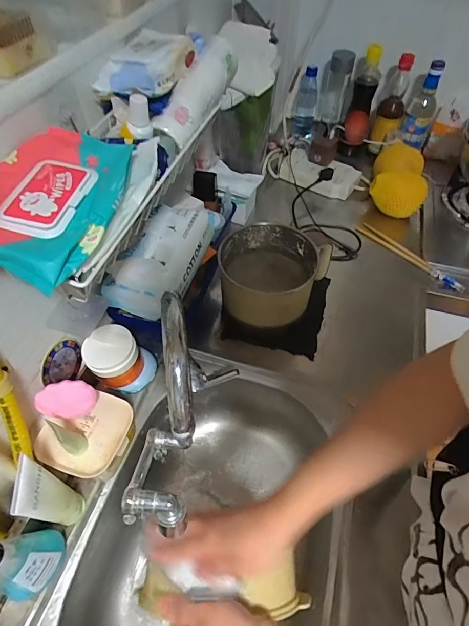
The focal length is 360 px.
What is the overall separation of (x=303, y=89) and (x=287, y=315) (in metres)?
0.76

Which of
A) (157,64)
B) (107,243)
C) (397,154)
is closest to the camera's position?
(107,243)

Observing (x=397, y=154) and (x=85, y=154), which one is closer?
(x=85, y=154)

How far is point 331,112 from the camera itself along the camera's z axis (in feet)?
3.66

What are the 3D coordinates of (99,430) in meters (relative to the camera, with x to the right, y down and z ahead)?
(-0.187, 0.162, 0.503)

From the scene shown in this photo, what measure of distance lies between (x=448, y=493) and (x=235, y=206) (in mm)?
649

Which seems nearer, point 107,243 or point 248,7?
point 107,243

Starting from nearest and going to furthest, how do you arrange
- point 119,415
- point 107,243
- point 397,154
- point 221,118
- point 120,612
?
1. point 107,243
2. point 119,415
3. point 120,612
4. point 221,118
5. point 397,154

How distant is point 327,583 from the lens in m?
0.46

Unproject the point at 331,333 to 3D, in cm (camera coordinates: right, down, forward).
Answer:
(18.2, 3.8, 68.5)

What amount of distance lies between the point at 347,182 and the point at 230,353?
2.000 ft

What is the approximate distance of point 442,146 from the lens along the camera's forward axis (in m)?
1.02

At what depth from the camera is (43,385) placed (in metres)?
0.49

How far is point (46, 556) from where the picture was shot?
1.397ft

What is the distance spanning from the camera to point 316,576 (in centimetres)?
45.6

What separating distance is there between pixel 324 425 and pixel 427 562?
0.24 metres

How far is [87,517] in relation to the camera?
1.646 ft

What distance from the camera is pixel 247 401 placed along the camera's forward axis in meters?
0.70

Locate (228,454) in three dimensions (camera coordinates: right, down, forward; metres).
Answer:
(-0.012, 0.273, 0.704)

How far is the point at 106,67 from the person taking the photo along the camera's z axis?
45.0 cm

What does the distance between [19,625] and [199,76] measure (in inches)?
27.87

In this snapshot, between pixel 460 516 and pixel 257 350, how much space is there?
1.277 ft

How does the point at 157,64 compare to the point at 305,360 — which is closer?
the point at 157,64
